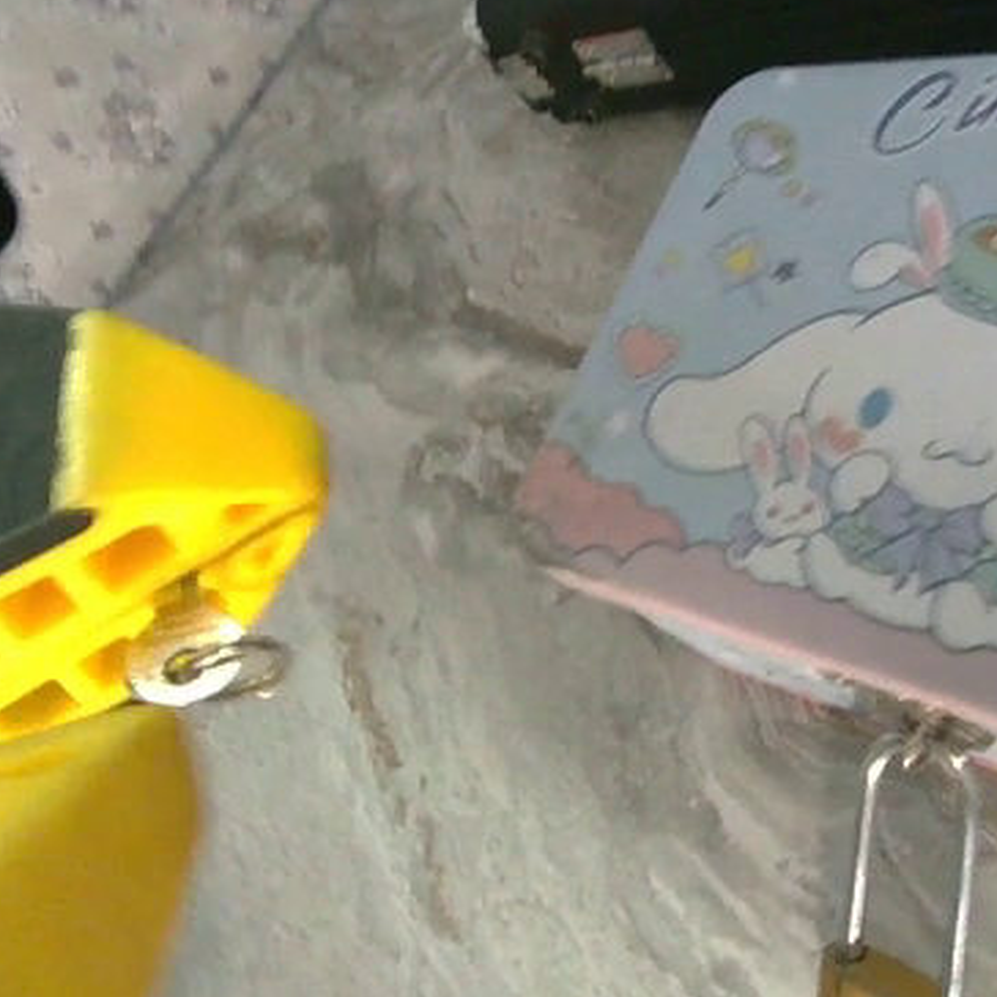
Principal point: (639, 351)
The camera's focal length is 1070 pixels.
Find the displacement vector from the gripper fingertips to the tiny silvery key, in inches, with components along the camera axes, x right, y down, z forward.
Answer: (-2.6, 0.4, 2.6)
